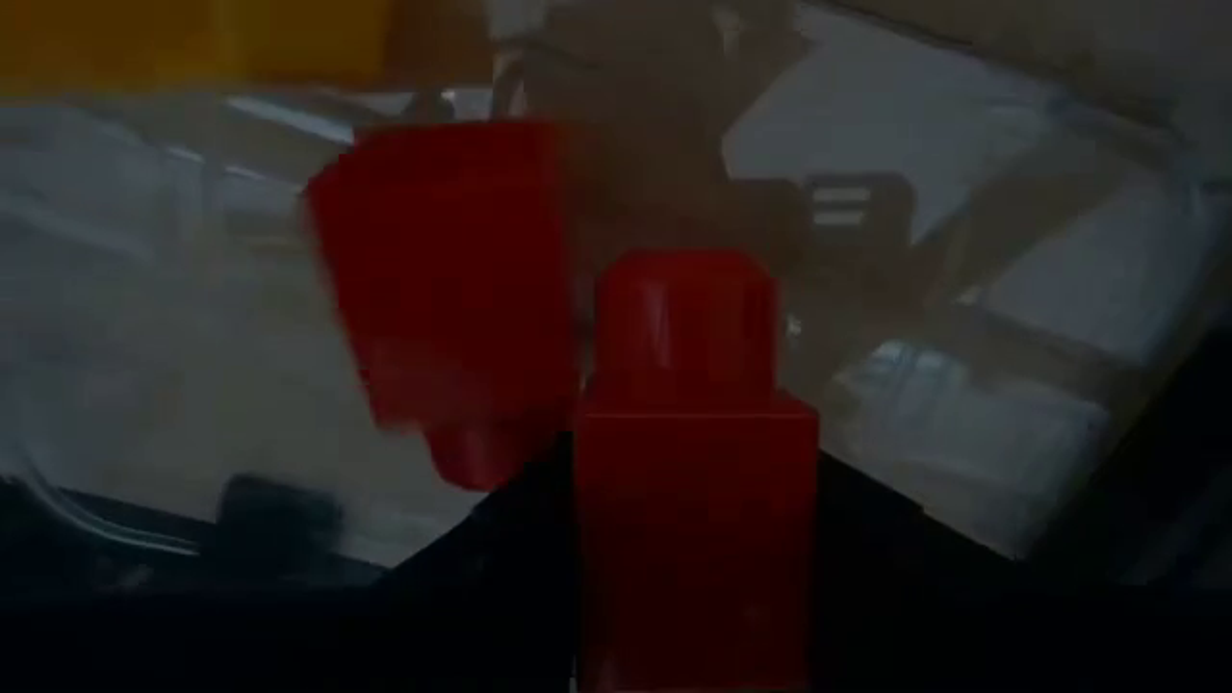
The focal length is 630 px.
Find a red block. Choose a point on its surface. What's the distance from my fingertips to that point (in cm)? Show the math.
Where the fingertips would meet: pixel (682, 455), depth ≈ 10.9 cm
Red block: pixel (695, 462), depth ≈ 7.8 cm
Ahead = object depth − fingertip depth = 7.8 − 10.9 = -3.1 cm
Right of the fingertips ≈ -0.1 cm
Down from the fingertips ≈ -0.4 cm
Total distance = √(ahead² + right² + down²) = √((-3.1)² + (-0.1)² + (-0.4)²) = 3.1 cm
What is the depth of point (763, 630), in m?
0.081
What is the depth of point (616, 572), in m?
0.080
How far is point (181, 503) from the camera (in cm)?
15.3
